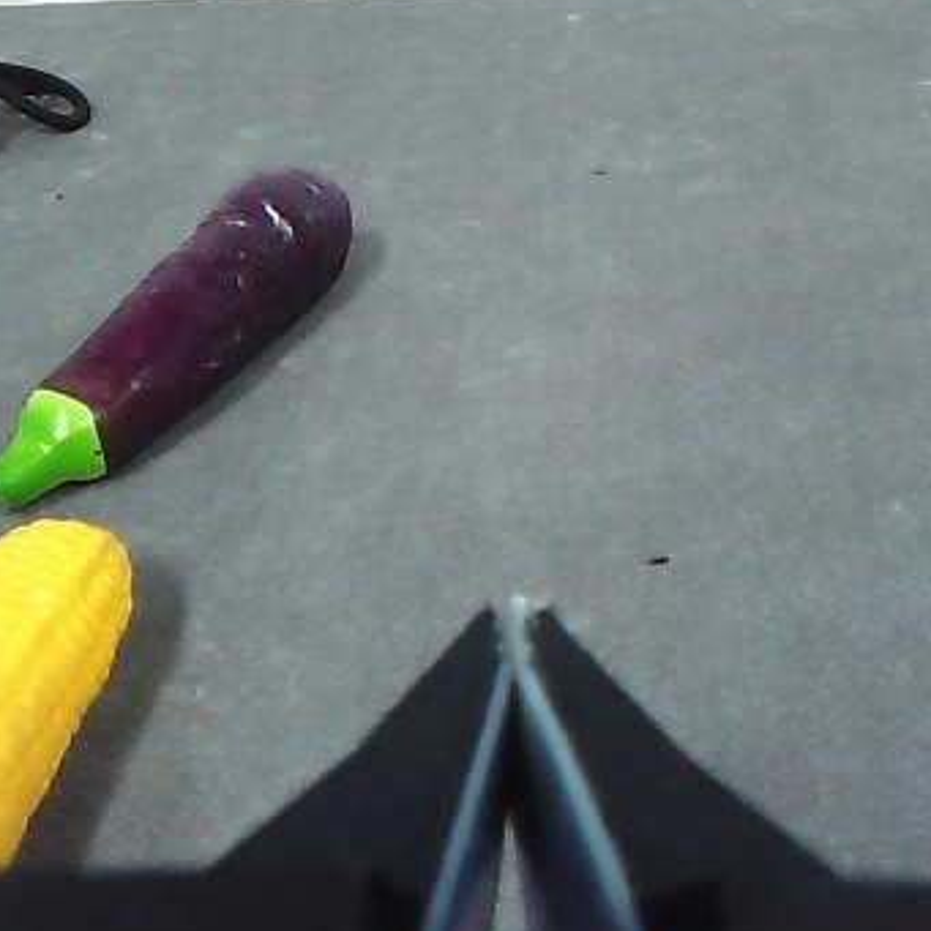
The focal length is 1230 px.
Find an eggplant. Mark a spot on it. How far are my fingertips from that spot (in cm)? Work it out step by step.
Where the fingertips would meet: pixel (523, 635), depth ~ 13.4 cm
Eggplant: pixel (263, 258), depth ~ 38.8 cm
Forward = object depth - fingertip depth = 38.8 - 13.4 = 25.4 cm
Right of the fingertips ~ -8.2 cm
Down from the fingertips ~ -7.0 cm
Total distance = sqrt(forward**2 + right**2 + down**2) = sqrt(25.4**2 + (-8.2)**2 + (-7.0)**2) = 27.6 cm
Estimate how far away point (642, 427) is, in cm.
36.1
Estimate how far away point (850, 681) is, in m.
0.279
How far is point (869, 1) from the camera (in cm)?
69.2
